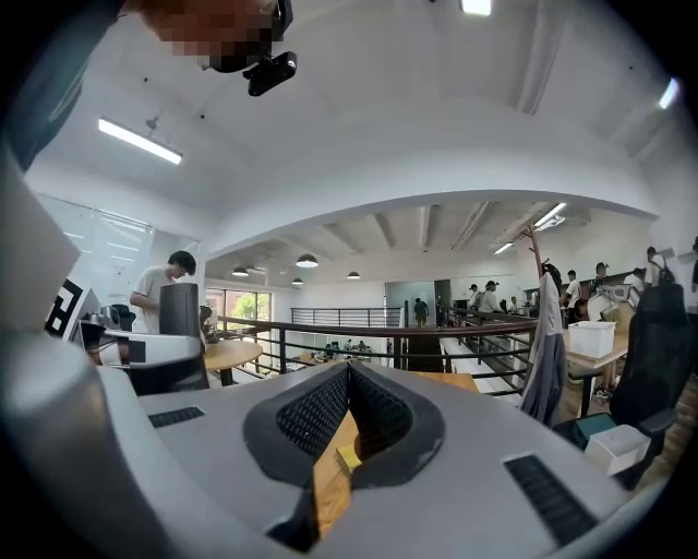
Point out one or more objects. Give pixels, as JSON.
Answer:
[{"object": "yellow container", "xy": [348, 456]}]

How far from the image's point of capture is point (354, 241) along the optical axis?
618.2cm

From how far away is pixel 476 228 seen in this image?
429.1 cm

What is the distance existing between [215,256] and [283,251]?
12.449 ft

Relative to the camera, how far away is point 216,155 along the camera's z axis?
77.61 inches

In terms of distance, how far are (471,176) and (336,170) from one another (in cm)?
141.1

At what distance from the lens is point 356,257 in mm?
7283

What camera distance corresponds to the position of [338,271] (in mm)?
7403

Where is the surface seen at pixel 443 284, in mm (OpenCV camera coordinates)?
(3947, 139, 6493)

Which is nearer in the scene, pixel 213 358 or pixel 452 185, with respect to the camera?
pixel 213 358

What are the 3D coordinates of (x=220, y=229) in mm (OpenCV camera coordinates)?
(-2383, -944, 2511)

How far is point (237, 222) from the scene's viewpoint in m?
2.303

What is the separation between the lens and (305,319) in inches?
284.48

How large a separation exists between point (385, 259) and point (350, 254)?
1.508 m

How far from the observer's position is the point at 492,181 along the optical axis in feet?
3.550

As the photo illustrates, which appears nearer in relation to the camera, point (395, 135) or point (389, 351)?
point (395, 135)

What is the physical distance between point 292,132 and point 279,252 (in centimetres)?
500.0

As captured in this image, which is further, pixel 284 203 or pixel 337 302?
pixel 337 302
